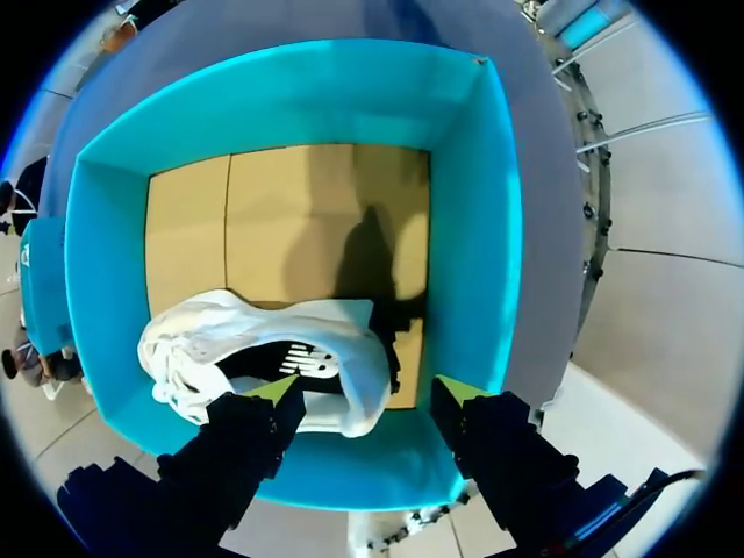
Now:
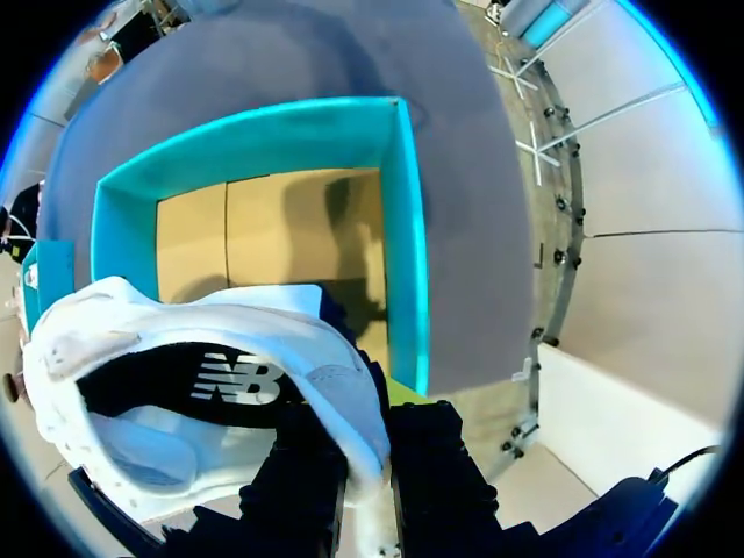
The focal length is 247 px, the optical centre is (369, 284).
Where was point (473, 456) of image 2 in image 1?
hidden
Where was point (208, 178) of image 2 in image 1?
[210, 148]
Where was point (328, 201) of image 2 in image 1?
[361, 186]
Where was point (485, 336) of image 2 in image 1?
[525, 363]
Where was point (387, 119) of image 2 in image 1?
[468, 81]
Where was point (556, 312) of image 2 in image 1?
[577, 324]
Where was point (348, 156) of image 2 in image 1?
[393, 129]
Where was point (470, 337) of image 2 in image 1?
[510, 364]
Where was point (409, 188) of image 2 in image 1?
[506, 184]
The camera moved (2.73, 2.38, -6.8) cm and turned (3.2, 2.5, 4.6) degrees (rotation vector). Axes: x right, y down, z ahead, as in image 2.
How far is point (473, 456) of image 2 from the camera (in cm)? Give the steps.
Match in image 1: hidden, so can't triangulate
Depth by eye ≈ 124.5 cm
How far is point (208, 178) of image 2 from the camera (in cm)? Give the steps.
Match in image 1: (210, 148)
Lens distortion: too large to triangulate
Depth by eye ≈ 25.3 cm
